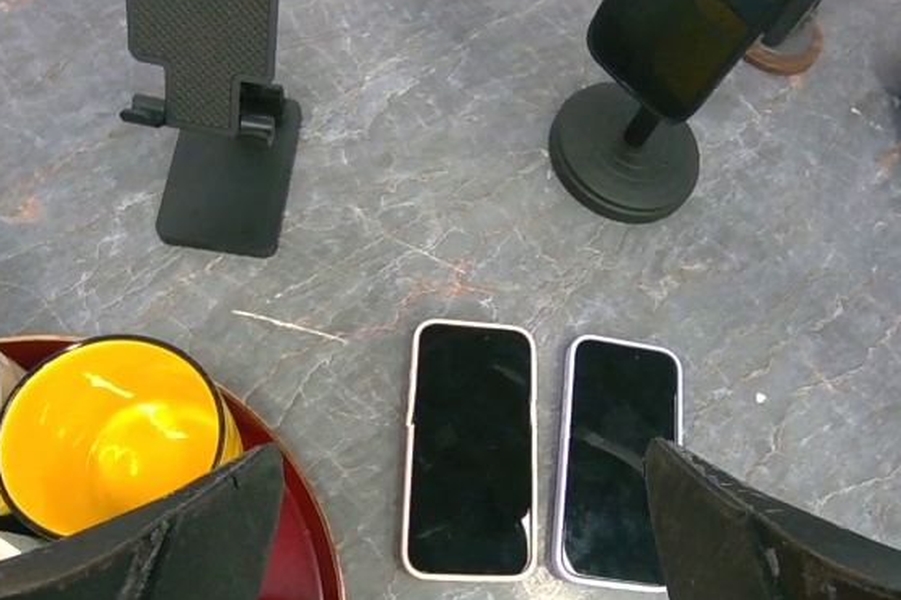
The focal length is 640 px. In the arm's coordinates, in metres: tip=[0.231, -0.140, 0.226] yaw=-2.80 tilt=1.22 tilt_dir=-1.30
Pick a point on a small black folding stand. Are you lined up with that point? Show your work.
Small black folding stand: pixel (207, 34)
Going straight down, the gripper lands at: (398, 535)
Offset right in the picture ≈ -0.107 m
Offset up in the picture ≈ 0.223 m
Picture right, in the arm's axes = (cos(yaw), sin(yaw)) = (cos(-2.80), sin(-2.80)) = (-0.942, -0.335)
Picture up, in the arm's axes = (-sin(yaw), cos(yaw)) = (0.335, -0.942)
Move = offset right × picture right + offset up × picture up = -0.107 × (-0.942, -0.335) + 0.223 × (0.335, -0.942) = (0.175, -0.174) m
Target = tip + move = (0.231, -0.140) + (0.175, -0.174) = (0.406, -0.314) m
Distance to move = √(0.175² + (-0.174)²) = 0.247 m
Lined up (within 0.02 m)? 0.247 ≥ 0.02, so no
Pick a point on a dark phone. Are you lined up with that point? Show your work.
Dark phone: pixel (667, 42)
Going straight down, the gripper lands at: (398, 535)
Offset right in the picture ≈ 0.122 m
Offset up in the picture ≈ 0.238 m
Picture right, in the arm's axes = (cos(yaw), sin(yaw)) = (cos(-2.80), sin(-2.80)) = (-0.942, -0.335)
Picture up, in the arm's axes = (-sin(yaw), cos(yaw)) = (0.335, -0.942)
Move = offset right × picture right + offset up × picture up = 0.122 × (-0.942, -0.335) + 0.238 × (0.335, -0.942) = (-0.035, -0.265) m
Target = tip + move = (0.231, -0.140) + (-0.035, -0.265) = (0.196, -0.405) m
Distance to move = √((-0.035)² + (-0.265)²) = 0.267 m
Lined up (within 0.02 m)? 0.267 ≥ 0.02, so no
